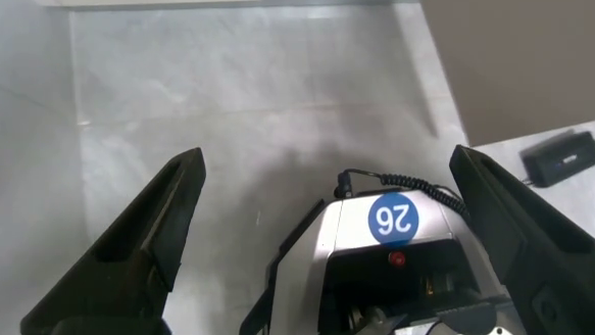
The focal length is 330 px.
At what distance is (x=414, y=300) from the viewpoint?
0.56 meters

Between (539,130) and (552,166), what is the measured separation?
0.41 metres

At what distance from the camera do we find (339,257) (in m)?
0.59

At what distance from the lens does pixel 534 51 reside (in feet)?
1.83

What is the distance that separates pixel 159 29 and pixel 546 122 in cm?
85.8

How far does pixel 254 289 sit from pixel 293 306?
1.017 feet

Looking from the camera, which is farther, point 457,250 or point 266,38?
point 266,38

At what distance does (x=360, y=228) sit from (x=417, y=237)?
11.1 centimetres

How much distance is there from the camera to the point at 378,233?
1.981 feet

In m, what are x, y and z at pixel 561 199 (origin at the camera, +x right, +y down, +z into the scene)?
(0.776, 0.094, 0.951)

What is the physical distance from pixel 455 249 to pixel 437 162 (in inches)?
14.27

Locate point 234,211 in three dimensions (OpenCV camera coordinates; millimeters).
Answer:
(-162, 113, 851)

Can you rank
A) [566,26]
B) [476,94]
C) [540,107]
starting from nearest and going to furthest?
[566,26] < [540,107] < [476,94]

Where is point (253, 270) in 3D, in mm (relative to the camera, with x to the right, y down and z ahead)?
(-115, 265, 860)

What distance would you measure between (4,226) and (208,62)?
0.53 meters

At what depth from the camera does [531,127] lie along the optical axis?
23.71 inches

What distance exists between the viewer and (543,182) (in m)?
0.91

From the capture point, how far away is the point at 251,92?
0.86 metres

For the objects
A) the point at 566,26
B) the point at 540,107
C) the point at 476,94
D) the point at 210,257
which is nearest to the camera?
the point at 566,26

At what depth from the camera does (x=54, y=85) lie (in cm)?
69.6

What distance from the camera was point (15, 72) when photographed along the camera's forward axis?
58.9cm

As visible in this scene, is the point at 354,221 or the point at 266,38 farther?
the point at 266,38
